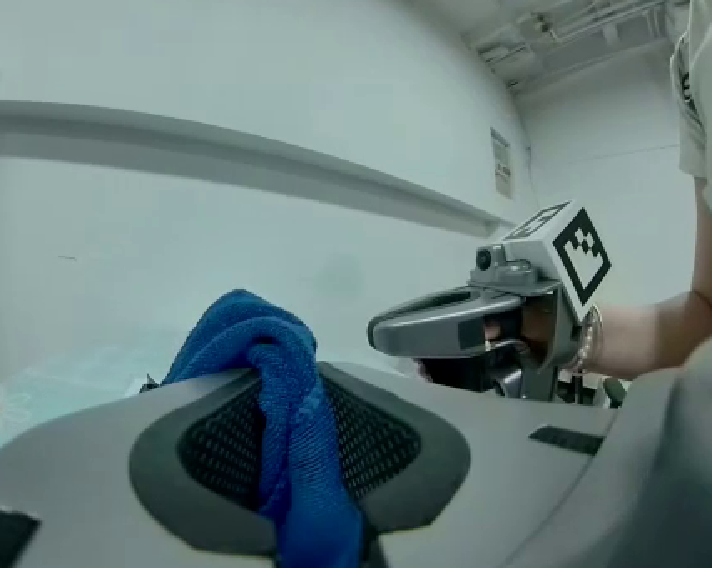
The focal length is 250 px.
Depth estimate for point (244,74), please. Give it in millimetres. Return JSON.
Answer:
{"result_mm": 641}
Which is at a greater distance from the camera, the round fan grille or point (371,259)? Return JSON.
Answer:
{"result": null}
